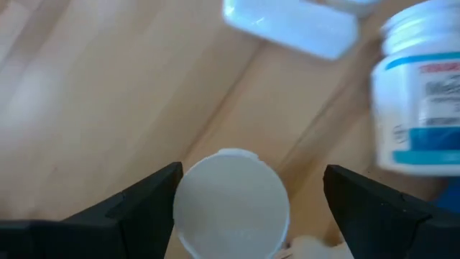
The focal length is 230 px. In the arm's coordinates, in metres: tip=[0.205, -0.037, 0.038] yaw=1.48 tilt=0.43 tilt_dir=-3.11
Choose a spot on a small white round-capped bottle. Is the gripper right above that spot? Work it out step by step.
Small white round-capped bottle: at (230, 203)
Going straight down, the gripper lands at: (253, 172)
Offset right in the picture: about -0.010 m
Offset up in the picture: about -0.010 m
Picture right, in the arm's axes = (cos(yaw), sin(yaw)) = (cos(1.48), sin(1.48)) = (0.091, 0.996)
Picture up, in the arm's axes = (-sin(yaw), cos(yaw)) = (-0.996, 0.091)
Move = offset right * picture right + offset up * picture up = -0.010 * (0.091, 0.996) + (-0.010) * (-0.996, 0.091) = (0.009, -0.011) m
Goal = tip + move = (0.205, -0.037) + (0.009, -0.011) = (0.214, -0.048) m
Distance to move = sqrt(0.009^2 + (-0.011)^2) = 0.014 m
Lined up (within 0.02 m)? 0.014 < 0.02, so yes
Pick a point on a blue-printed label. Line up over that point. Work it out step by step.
Blue-printed label: at (419, 85)
Going straight down, the gripper lands at: (253, 172)
Offset right in the picture: about 0.078 m
Offset up in the picture: about 0.040 m
Picture right, in the arm's axes = (cos(yaw), sin(yaw)) = (cos(1.48), sin(1.48)) = (0.091, 0.996)
Picture up, in the arm's axes = (-sin(yaw), cos(yaw)) = (-0.996, 0.091)
Move = offset right * picture right + offset up * picture up = 0.078 * (0.091, 0.996) + 0.040 * (-0.996, 0.091) = (-0.033, 0.081) m
Goal = tip + move = (0.205, -0.037) + (-0.033, 0.081) = (0.172, 0.044) m
Distance to move = sqrt((-0.033)^2 + 0.081^2) = 0.087 m
Lined up already (within 0.02 m)? 0.087 >= 0.02, so no
